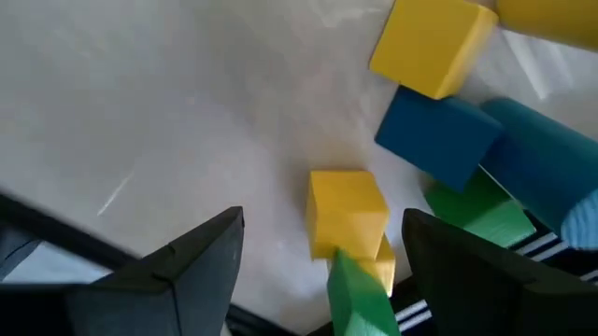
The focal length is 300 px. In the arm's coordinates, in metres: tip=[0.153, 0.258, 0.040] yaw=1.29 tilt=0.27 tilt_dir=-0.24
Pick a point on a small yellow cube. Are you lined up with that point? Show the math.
Small yellow cube: at (348, 210)
Spot straight below the gripper: (318, 149)
Offset right in the picture: about 0.010 m
Offset up in the picture: about -0.006 m
Picture right, in the arm's axes = (cos(yaw), sin(yaw)) = (cos(1.29), sin(1.29)) = (0.277, 0.961)
Picture up, in the arm's axes = (-sin(yaw), cos(yaw)) = (-0.961, 0.277)
Move = offset right * picture right + offset up * picture up = 0.010 * (0.277, 0.961) + (-0.006) * (-0.961, 0.277) = (0.009, 0.008) m
Goal = tip + move = (0.153, 0.258) + (0.009, 0.008) = (0.162, 0.266) m
Distance to move = sqrt(0.009^2 + 0.008^2) = 0.012 m
Lined up (within 0.02 m)? 0.012 < 0.02, so yes
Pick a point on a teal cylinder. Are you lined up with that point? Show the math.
Teal cylinder: at (551, 173)
Spot straight below the gripper: (318, 149)
Offset right in the picture: about 0.076 m
Offset up in the picture: about 0.018 m (measured in the arm's xy plane; from this camera angle, the point appears below the landing spot)
Picture right, in the arm's axes = (cos(yaw), sin(yaw)) = (cos(1.29), sin(1.29)) = (0.277, 0.961)
Picture up, in the arm's axes = (-sin(yaw), cos(yaw)) = (-0.961, 0.277)
Move = offset right * picture right + offset up * picture up = 0.076 * (0.277, 0.961) + 0.018 * (-0.961, 0.277) = (0.004, 0.078) m
Goal = tip + move = (0.153, 0.258) + (0.004, 0.078) = (0.157, 0.336) m
Distance to move = sqrt(0.004^2 + 0.078^2) = 0.078 m
Lined up (within 0.02 m)? 0.078 >= 0.02, so no
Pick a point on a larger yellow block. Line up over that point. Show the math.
Larger yellow block: at (432, 45)
Spot straight below the gripper: (318, 149)
Offset right in the picture: about 0.038 m
Offset up in the picture: about 0.051 m
Picture right, in the arm's axes = (cos(yaw), sin(yaw)) = (cos(1.29), sin(1.29)) = (0.277, 0.961)
Picture up, in the arm's axes = (-sin(yaw), cos(yaw)) = (-0.961, 0.277)
Move = offset right * picture right + offset up * picture up = 0.038 * (0.277, 0.961) + 0.051 * (-0.961, 0.277) = (-0.038, 0.051) m
Goal = tip + move = (0.153, 0.258) + (-0.038, 0.051) = (0.115, 0.309) m
Distance to move = sqrt((-0.038)^2 + 0.051^2) = 0.064 m
Already lined up (within 0.02 m)? 0.064 >= 0.02, so no
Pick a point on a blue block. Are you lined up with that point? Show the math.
Blue block: at (437, 136)
Spot straight below the gripper: (318, 149)
Offset right in the picture: about 0.047 m
Offset up in the picture: about 0.018 m
Picture right, in the arm's axes = (cos(yaw), sin(yaw)) = (cos(1.29), sin(1.29)) = (0.277, 0.961)
Picture up, in the arm's axes = (-sin(yaw), cos(yaw)) = (-0.961, 0.277)
Move = offset right * picture right + offset up * picture up = 0.047 * (0.277, 0.961) + 0.018 * (-0.961, 0.277) = (-0.004, 0.050) m
Goal = tip + move = (0.153, 0.258) + (-0.004, 0.050) = (0.149, 0.308) m
Distance to move = sqrt((-0.004)^2 + 0.050^2) = 0.050 m
Lined up (within 0.02 m)? 0.050 >= 0.02, so no
